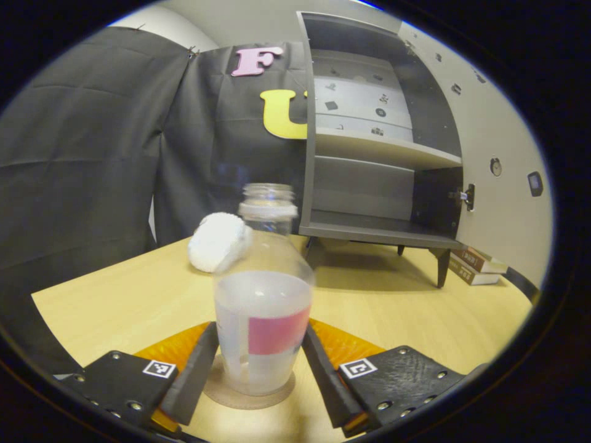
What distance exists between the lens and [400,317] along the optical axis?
288mm

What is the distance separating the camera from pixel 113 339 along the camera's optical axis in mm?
129

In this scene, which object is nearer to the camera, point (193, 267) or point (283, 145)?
point (193, 267)

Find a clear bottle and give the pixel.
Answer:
[263, 320]

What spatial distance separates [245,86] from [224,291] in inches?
43.50

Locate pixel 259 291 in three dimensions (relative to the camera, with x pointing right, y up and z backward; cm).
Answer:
(-1.6, -3.8, -8.8)

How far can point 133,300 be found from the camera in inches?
9.26

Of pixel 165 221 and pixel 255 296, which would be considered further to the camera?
pixel 165 221

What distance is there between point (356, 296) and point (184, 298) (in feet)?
1.107

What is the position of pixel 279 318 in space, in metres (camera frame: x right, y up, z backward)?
(-0.006, -0.054, -0.086)

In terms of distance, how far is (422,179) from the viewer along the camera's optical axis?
1.757ft

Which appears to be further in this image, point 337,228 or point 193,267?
point 193,267

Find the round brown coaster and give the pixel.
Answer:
(229, 399)

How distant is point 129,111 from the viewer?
1.757ft

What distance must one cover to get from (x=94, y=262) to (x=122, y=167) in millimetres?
510

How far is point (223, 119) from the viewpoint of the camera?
0.795 m

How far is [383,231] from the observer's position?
0.382 metres

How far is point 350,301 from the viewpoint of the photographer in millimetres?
350

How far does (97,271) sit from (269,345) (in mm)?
488

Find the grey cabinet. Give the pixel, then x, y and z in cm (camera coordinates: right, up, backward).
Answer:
(377, 231), at (16.6, -2.2, -37.4)
